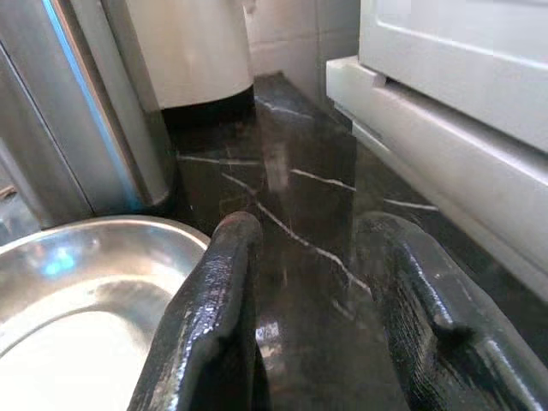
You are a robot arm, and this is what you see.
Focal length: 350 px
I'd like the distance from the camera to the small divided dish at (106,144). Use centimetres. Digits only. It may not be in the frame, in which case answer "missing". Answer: missing
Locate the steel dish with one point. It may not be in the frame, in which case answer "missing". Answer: (78,292)
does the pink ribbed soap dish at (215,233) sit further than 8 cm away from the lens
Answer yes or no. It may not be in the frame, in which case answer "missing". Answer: missing
